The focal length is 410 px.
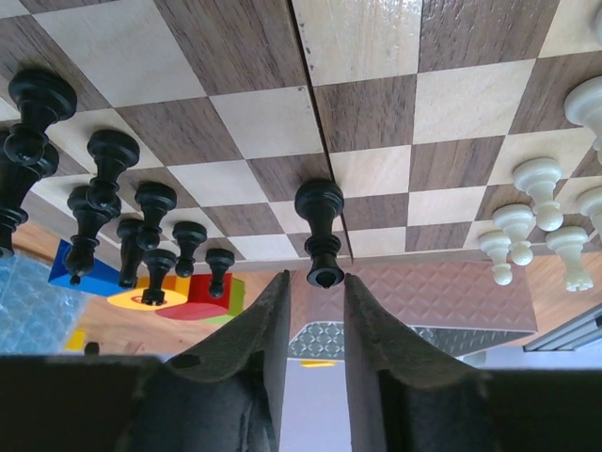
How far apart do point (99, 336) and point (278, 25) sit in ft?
1.93

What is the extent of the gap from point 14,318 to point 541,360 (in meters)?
0.69

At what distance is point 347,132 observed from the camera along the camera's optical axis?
12.7cm

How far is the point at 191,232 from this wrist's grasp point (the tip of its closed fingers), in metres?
0.07

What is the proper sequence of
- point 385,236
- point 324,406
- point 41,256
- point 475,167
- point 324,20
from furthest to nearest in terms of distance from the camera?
point 324,406, point 41,256, point 385,236, point 475,167, point 324,20

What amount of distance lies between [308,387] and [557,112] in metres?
0.62

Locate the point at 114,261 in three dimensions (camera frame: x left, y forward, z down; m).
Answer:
(0.107, 0.238, 0.020)

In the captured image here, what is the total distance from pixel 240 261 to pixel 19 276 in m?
0.16

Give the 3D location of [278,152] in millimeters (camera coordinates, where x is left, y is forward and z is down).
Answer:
(7, 138, -25)

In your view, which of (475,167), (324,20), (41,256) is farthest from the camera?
(41,256)

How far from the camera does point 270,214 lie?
7.05 inches

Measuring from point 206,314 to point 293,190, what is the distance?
18.9 cm

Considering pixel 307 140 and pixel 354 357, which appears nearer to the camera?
pixel 354 357

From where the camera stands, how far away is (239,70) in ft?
0.35

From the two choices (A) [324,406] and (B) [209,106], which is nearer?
(B) [209,106]

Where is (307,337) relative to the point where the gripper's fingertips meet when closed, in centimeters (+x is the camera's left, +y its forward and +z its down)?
(0.0, 26.3, 9.4)

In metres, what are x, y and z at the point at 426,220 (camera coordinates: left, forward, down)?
(-0.056, 0.180, -0.002)

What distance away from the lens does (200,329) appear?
1.691 feet

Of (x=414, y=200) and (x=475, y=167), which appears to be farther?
(x=414, y=200)

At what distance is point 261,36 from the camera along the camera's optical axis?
0.318 ft

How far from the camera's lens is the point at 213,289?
213 millimetres

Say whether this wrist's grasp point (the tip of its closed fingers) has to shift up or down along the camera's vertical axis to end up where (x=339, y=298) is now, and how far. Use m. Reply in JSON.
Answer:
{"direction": "down", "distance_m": 0.027}

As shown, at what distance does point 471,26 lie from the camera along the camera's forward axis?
0.302 feet

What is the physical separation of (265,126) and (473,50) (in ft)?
0.20

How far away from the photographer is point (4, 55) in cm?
10.5

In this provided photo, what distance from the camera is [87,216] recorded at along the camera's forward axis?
16.2 cm

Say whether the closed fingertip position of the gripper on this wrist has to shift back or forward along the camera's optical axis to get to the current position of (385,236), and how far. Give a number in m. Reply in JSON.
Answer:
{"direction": "forward", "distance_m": 0.047}
